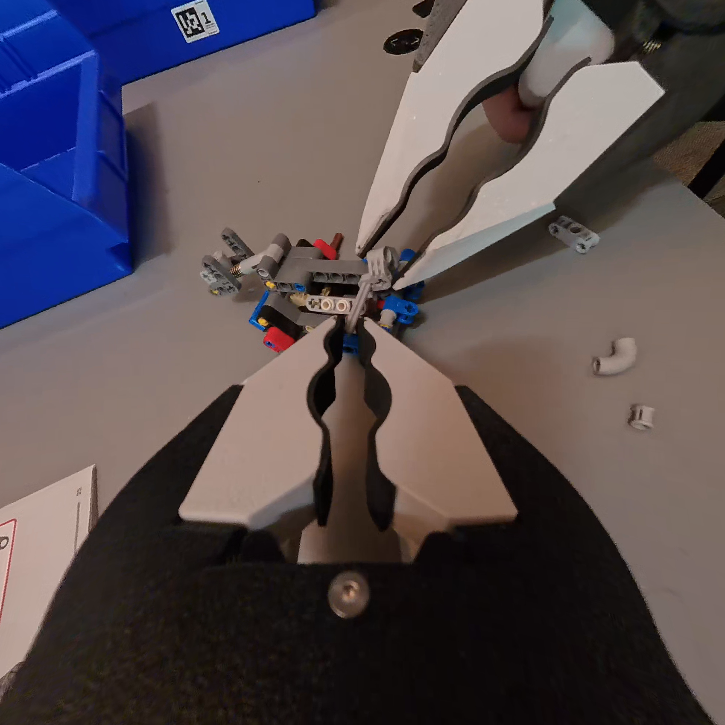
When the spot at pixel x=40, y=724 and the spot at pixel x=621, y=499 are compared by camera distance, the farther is the spot at pixel x=621, y=499.
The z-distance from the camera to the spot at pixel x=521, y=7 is 4.2 in.
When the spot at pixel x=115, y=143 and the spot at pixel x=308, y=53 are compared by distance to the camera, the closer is the spot at pixel x=115, y=143.
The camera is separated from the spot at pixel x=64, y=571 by 6.1 in.
